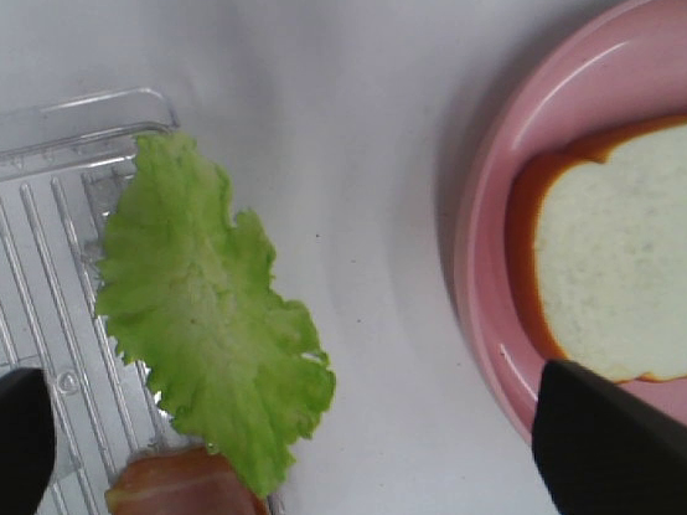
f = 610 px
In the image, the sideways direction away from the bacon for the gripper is right.
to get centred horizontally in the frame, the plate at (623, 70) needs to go left.
